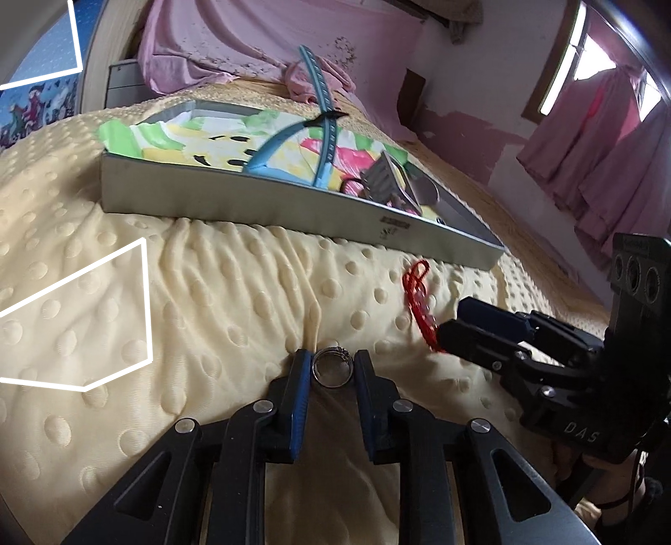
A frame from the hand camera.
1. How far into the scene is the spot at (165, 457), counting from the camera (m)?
roughly 0.050 metres
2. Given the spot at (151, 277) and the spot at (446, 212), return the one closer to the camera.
the spot at (151, 277)
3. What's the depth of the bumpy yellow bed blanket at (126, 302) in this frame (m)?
roughly 0.075 metres
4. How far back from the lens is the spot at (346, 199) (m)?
roughly 0.134 metres
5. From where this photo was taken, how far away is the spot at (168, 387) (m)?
roughly 0.067 metres
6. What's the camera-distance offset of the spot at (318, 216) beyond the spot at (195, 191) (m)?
roughly 0.032 metres
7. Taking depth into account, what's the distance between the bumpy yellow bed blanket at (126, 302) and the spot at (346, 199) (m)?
roughly 0.117 metres
